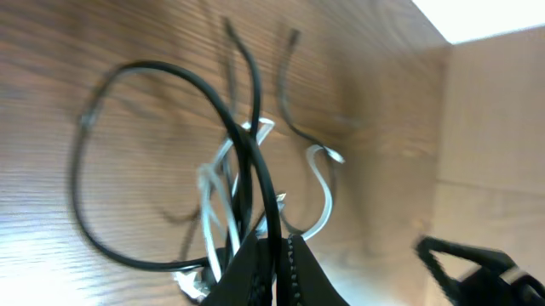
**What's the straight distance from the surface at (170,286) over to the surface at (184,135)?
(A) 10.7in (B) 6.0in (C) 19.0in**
B

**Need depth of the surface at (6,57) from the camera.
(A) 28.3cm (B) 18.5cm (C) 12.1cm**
B

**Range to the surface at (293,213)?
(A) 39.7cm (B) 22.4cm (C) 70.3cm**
A

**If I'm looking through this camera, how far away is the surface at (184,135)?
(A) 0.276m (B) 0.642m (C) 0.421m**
A

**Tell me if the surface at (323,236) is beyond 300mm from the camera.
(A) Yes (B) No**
A

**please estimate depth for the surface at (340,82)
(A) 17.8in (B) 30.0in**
A

